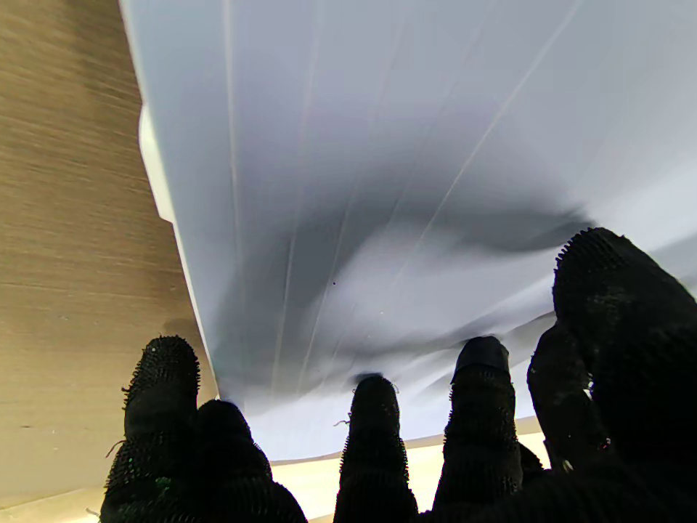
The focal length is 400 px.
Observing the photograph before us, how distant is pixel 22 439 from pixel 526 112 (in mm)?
281

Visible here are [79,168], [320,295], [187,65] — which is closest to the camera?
[187,65]

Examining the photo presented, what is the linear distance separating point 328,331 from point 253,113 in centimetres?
7.7

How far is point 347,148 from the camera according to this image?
0.247 feet

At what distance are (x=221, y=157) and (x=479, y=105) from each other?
0.048 meters

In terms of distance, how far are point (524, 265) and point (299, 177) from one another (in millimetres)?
73

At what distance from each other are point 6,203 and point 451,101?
0.319 ft

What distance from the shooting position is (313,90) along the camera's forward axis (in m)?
0.065

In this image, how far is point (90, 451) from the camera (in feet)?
0.850

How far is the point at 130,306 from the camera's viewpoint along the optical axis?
0.131 m

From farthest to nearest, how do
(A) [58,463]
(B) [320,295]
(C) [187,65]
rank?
(A) [58,463], (B) [320,295], (C) [187,65]

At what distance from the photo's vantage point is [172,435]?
90mm

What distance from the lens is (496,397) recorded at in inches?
4.92

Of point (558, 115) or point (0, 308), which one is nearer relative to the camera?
point (558, 115)

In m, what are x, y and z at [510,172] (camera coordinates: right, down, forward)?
(0.035, -0.019, 0.085)

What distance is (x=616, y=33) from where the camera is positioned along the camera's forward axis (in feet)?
0.208

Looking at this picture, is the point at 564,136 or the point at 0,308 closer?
the point at 564,136

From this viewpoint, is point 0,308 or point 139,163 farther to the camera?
point 0,308

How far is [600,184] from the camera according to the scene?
92 mm

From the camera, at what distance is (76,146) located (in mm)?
81

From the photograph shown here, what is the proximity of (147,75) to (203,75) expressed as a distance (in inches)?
0.39

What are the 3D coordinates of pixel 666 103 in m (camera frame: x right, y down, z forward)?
(0.064, -0.032, 0.077)

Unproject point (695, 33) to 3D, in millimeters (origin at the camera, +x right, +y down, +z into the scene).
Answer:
(60, -39, 66)
